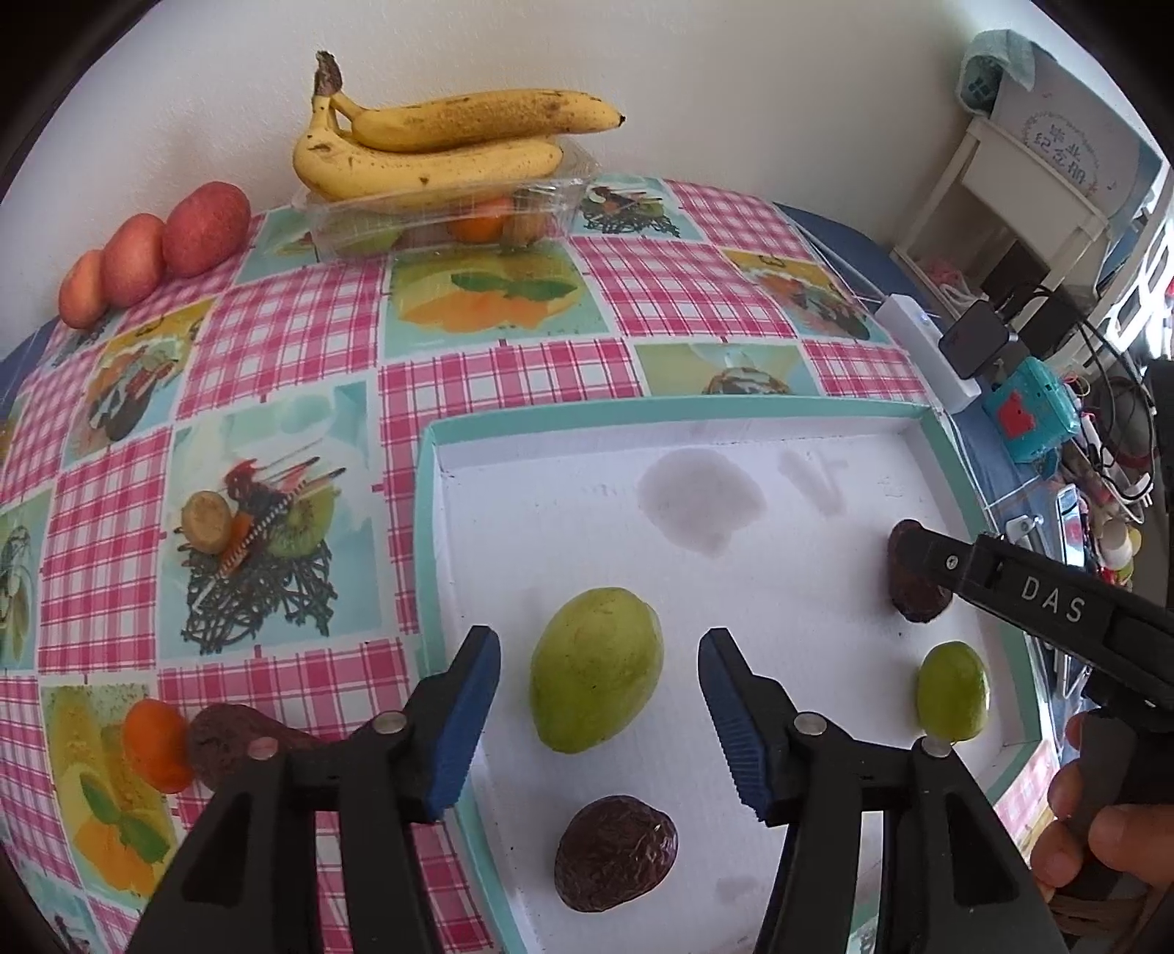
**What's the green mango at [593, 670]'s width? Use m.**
0.037m

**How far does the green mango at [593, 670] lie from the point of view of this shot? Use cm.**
11.9cm

